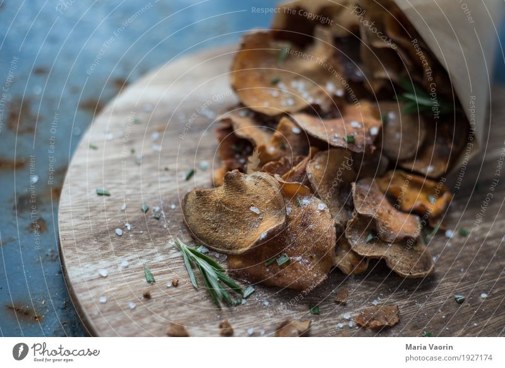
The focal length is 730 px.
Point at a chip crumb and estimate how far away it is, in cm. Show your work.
Pixel: (378, 317)
Edges: (354, 320), (399, 314)
Size in pixels = √((399 - 354)² + (320 - 314)²) = 45 px
True size ≈ 1.7 cm
Depth = focal length · true size / size in pixels = 730 · 1.7 / 45 = 27.6 cm
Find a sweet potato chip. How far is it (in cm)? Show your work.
Pixel: (285, 73)
Edges: (231, 73), (337, 69)
Size in pixels = √((337 - 231)² + (73 - 69)²) = 106 px
True size ≈ 4.8 cm
Depth = focal length · true size / size in pixels = 730 · 4.8 / 106 = 33.1 cm
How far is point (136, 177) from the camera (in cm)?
31.1
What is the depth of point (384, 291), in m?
0.281
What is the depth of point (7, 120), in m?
0.342
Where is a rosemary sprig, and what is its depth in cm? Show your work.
Pixel: (208, 274)
Edges: (175, 240), (233, 304)
Size in pixels = √((233 - 175)² + (304 - 240)²) = 86 px
True size ≈ 3.2 cm
Depth = focal length · true size / size in pixels = 730 · 3.2 / 86 = 27.2 cm
